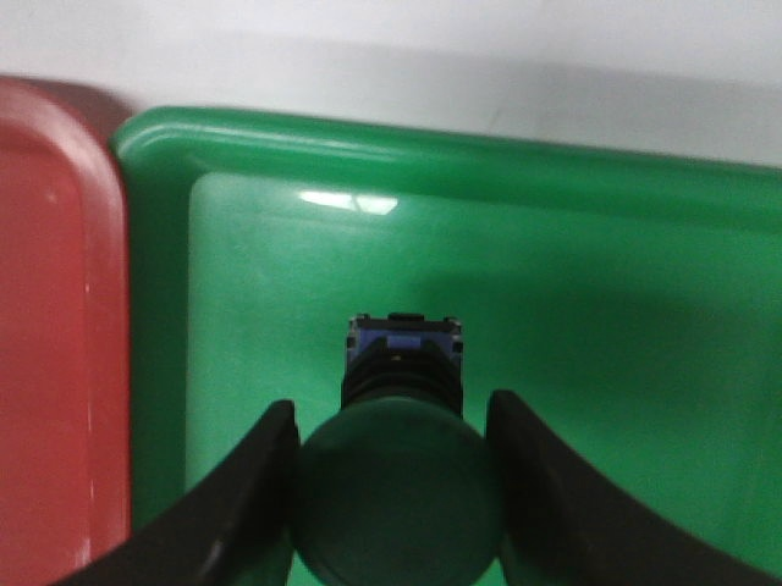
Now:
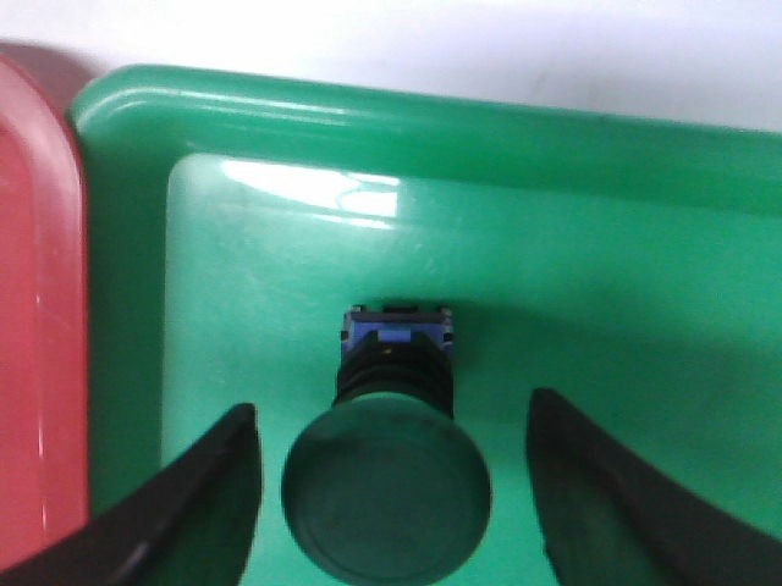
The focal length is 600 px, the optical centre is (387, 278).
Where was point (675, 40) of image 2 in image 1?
[613, 78]
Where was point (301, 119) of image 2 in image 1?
[302, 148]
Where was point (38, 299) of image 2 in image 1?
[88, 294]
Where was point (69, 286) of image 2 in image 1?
[114, 285]
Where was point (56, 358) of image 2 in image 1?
[104, 343]
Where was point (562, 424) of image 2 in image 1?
on the gripper
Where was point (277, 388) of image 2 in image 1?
[284, 368]
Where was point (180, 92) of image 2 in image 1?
[203, 127]
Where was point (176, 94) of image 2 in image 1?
[200, 129]
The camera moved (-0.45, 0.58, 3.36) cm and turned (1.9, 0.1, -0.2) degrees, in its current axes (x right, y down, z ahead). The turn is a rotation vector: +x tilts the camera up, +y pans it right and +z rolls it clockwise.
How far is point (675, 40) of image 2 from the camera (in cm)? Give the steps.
Same point in image 1: (613, 78)
Lens distortion: small
With the camera's turn undone = (613, 78) rotated by (-1.9, -0.1, 0.2) degrees = (610, 101)
Shift in x = 610 - 675 = -65 px
Pixels from centre = 610 - 387 = 223 px
Depth = (focal length * move right - pixels from centre * move ahead) / shift = (600 * (-0.45) - 223 * 3.36) / (-65) = (-270 - 749.28) / (-65) = -1019.28 / (-65) = 15.7 cm
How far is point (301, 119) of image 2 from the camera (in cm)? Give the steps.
Same point in image 1: (302, 148)
Lens distortion: small
With the camera's turn undone = (302, 148) rotated by (-1.9, -0.1, 0.2) degrees = (302, 168)
Shift in y = 168 - 119 = 49 px
Pixels from centre = 168 - 278 = -110 px
Depth = (focal length * move down - pixels from centre * move ahead) / shift = (600 * 0.58 - (-110) * 3.36) / 49 = (348 - (-369.6)) / 49 = 717.6 / 49 = 14.6 cm
